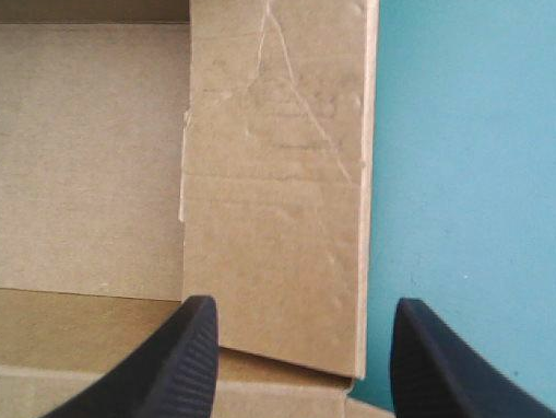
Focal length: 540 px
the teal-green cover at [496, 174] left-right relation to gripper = right
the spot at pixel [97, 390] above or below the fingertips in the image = below
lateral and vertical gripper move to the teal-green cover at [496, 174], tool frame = right: 12.3 centimeters, down: 3.7 centimeters
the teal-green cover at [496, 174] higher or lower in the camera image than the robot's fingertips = higher
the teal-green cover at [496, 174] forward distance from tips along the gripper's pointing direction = 22.2 centimeters
